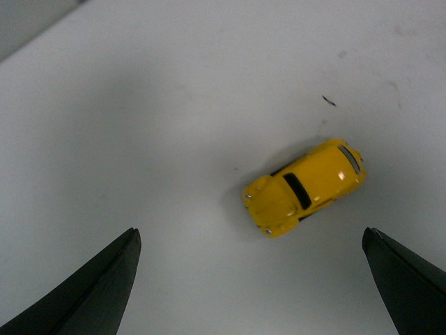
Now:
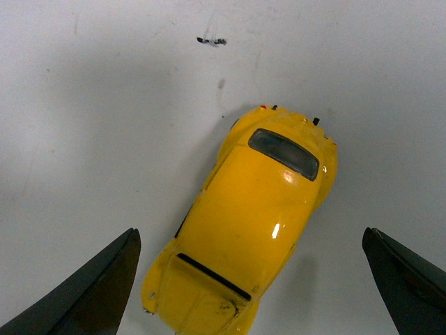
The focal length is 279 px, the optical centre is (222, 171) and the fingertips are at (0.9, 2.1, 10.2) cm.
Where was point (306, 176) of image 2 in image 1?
[355, 171]
